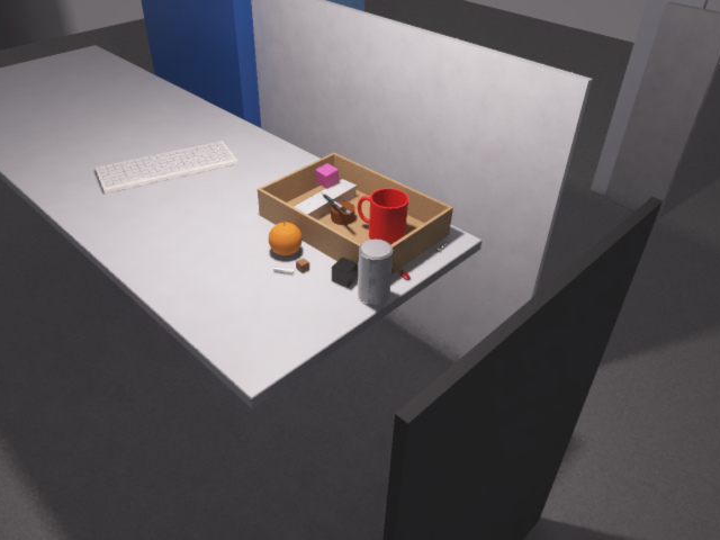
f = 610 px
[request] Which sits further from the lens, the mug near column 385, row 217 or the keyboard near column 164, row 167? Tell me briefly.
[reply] Looks like the keyboard.
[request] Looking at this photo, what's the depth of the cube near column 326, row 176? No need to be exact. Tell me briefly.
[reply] Looks like 1.5 m.
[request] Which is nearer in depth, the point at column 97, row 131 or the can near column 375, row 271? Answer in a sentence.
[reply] The can near column 375, row 271 is closer.
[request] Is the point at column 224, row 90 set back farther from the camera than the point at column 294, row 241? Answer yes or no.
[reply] yes
